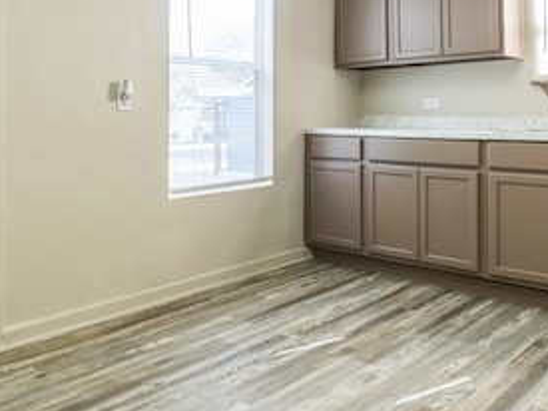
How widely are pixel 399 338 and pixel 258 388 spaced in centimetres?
79

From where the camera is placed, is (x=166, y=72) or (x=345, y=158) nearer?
(x=166, y=72)

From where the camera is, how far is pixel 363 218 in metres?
3.79

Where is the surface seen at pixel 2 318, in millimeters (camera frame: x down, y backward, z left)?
(477, -2704, 1176)

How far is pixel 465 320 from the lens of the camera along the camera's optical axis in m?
2.99

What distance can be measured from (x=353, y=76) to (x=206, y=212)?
171cm

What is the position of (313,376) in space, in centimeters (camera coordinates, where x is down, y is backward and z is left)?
(65, -238, -16)

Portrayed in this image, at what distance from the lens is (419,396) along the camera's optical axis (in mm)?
2202

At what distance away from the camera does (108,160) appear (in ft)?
9.87

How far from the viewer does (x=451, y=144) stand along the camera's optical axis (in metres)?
3.34

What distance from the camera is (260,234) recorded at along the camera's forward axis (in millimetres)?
3843

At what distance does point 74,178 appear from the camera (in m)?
2.89

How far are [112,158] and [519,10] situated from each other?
261cm

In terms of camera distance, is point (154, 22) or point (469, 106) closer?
point (154, 22)

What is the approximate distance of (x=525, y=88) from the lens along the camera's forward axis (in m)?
3.63

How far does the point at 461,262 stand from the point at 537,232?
46cm

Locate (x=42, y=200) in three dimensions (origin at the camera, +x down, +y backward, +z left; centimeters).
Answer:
(-3, -278, 106)

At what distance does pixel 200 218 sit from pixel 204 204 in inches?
3.3

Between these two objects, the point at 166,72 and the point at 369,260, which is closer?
the point at 166,72

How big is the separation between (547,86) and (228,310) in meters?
2.35

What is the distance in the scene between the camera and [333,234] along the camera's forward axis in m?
3.97
